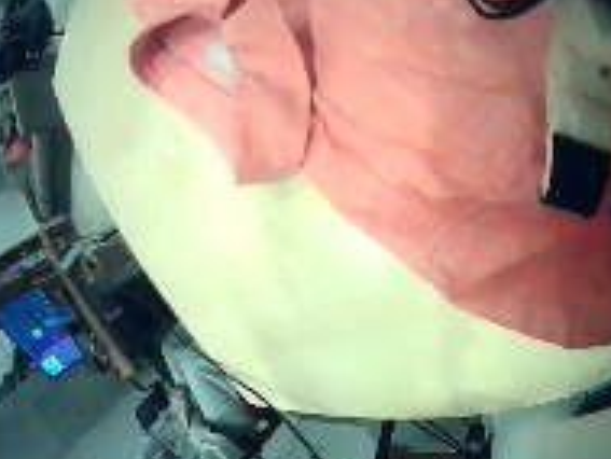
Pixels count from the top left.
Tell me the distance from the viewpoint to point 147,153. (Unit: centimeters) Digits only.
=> 22.7
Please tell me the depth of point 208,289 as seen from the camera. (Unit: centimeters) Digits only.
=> 26.8
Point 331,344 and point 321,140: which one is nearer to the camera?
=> point 321,140
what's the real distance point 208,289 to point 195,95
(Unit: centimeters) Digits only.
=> 20.6
